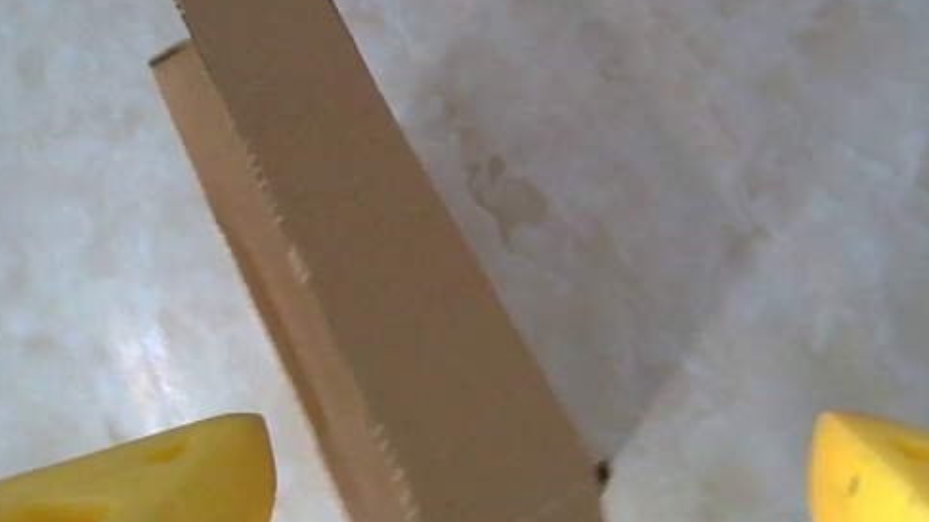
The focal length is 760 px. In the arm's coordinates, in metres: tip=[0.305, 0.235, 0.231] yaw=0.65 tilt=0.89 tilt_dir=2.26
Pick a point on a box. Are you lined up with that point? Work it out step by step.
Box: at (463, 467)
Going straight down, the gripper lands at: (555, 475)
Error right in the picture ≈ -0.017 m
Error up in the picture ≈ 0.001 m
Picture right, in the arm's axes = (cos(yaw), sin(yaw)) = (cos(0.65), sin(0.65)) = (0.796, 0.605)
Picture up, in the arm's axes = (-sin(yaw), cos(yaw)) = (-0.605, 0.796)
Move = error right · picture right + error up · picture up = -0.017 · (0.796, 0.605) + 0.001 · (-0.605, 0.796) = (-0.014, -0.009) m
Target = tip + move = (0.305, 0.235) + (-0.014, -0.009) = (0.291, 0.226) m
Distance to move = √((-0.014)² + (-0.009)²) = 0.017 m
Lined up (within 0.02 m)? 0.017 < 0.02, so yes
